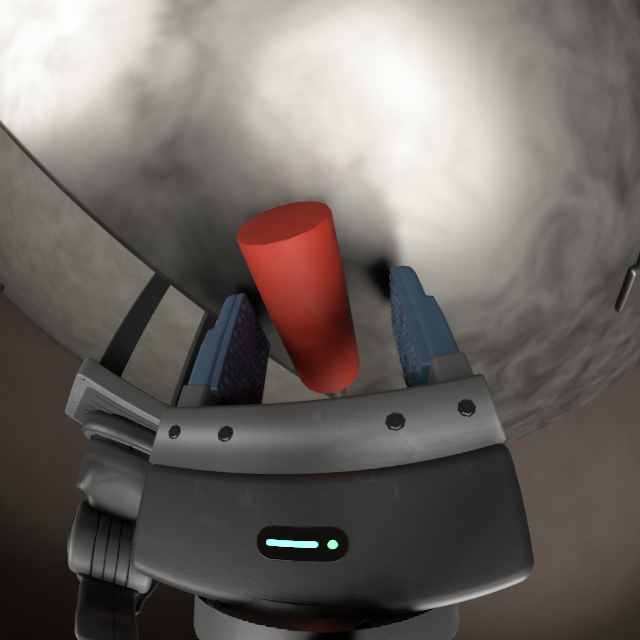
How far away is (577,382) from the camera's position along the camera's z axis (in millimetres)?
232

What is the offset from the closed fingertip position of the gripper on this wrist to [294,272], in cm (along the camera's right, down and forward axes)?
(-1.0, -1.1, -4.1)

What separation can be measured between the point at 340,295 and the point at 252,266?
0.04m

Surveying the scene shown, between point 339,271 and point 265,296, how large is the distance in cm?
3.0

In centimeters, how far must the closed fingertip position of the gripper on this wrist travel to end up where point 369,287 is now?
2.8

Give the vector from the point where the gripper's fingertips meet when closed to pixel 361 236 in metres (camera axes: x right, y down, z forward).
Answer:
(0.017, -0.033, -0.013)

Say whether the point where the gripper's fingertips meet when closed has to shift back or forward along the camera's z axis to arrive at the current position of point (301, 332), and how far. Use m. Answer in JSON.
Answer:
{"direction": "back", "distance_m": 0.021}

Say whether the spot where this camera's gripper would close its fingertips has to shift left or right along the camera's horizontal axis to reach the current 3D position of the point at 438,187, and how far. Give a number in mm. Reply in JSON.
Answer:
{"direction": "right", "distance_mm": 49}

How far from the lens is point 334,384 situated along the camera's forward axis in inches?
5.41

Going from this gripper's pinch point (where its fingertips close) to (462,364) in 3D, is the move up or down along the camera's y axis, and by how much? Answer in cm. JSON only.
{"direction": "down", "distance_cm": 1.7}

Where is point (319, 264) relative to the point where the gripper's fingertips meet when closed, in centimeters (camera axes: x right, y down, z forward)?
(-0.2, -1.4, -3.9)

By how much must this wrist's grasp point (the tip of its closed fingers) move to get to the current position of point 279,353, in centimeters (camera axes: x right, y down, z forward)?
(-2.8, 2.6, 4.4)

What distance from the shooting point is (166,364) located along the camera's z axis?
66.08 inches

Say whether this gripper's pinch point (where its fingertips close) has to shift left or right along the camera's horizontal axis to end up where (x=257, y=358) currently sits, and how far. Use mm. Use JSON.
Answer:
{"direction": "left", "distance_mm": 31}

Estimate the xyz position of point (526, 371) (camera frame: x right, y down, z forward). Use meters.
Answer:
(0.192, 0.048, 0.202)

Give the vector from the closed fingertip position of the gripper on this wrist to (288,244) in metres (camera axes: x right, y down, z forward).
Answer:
(-0.011, -0.019, -0.048)

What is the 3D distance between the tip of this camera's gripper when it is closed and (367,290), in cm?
2.7

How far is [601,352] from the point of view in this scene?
191 millimetres

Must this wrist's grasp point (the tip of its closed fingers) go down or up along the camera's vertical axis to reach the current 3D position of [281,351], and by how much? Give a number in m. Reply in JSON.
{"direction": "down", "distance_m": 0.025}

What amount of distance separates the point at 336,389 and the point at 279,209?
3.65 inches
